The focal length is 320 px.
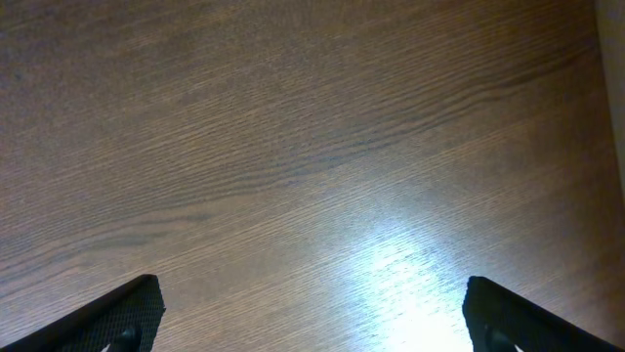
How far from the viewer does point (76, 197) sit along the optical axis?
0.765 feet

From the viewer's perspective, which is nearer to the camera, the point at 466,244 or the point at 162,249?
the point at 162,249

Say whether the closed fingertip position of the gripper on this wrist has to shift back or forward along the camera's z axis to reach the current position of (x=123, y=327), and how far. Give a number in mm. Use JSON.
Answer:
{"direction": "back", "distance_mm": 18}

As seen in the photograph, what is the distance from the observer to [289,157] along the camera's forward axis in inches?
9.94

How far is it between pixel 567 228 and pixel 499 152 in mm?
112

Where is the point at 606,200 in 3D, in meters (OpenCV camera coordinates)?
(0.289, 0.025, 0.306)

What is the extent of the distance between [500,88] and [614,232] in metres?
0.197

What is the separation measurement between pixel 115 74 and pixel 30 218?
0.124 m

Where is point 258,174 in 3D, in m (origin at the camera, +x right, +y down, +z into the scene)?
(-0.041, 0.000, 0.251)

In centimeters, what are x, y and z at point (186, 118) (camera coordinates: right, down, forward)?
(-9.2, -4.2, 23.6)

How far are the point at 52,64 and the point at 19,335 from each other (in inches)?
8.18

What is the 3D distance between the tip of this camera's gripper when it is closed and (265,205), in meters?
0.165

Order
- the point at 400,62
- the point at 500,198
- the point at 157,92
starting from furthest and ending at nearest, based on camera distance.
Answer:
the point at 500,198 > the point at 400,62 > the point at 157,92

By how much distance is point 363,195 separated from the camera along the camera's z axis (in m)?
0.267

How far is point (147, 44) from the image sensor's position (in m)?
0.224

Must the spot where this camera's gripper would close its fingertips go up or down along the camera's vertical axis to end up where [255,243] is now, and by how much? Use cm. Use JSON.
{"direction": "down", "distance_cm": 2.2}

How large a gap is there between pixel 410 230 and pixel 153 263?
216 mm

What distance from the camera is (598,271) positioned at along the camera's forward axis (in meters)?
0.318

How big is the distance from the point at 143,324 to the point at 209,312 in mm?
197

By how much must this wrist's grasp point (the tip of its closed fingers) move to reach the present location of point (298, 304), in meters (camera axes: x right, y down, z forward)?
(-0.010, 0.078, 0.179)

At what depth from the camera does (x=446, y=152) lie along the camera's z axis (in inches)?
10.70

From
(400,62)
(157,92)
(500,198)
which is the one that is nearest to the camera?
(157,92)

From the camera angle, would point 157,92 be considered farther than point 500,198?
No

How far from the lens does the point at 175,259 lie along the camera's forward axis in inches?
9.92

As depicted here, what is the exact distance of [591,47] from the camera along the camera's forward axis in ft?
0.907

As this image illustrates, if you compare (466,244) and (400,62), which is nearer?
(400,62)

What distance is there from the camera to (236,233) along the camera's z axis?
0.256 metres
